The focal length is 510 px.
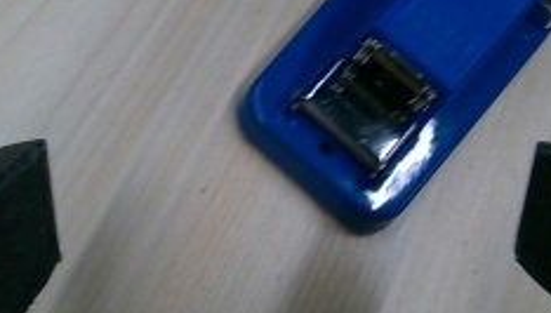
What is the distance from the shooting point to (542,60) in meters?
0.164

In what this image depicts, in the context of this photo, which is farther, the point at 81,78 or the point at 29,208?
the point at 81,78

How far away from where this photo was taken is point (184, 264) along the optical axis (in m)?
0.117

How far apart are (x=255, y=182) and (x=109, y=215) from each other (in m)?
0.036

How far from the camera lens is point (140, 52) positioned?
0.132 meters

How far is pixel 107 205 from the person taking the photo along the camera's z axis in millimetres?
117

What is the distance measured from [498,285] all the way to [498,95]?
0.051 metres

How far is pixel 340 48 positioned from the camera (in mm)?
133

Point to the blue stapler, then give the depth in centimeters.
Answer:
[446,31], 12.1 centimeters

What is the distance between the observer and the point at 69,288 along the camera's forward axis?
0.359 feet

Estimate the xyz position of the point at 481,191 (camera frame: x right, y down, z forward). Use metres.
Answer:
(0.056, 0.010, 0.143)

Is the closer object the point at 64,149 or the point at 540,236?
the point at 540,236

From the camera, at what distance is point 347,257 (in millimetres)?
127

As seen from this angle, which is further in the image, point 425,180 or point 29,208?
point 425,180

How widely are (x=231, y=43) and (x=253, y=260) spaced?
0.058 m

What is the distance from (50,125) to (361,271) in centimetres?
8.3

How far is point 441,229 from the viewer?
0.446 feet

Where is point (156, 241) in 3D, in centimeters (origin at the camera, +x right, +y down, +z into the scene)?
(-2.8, 2.0, 11.7)
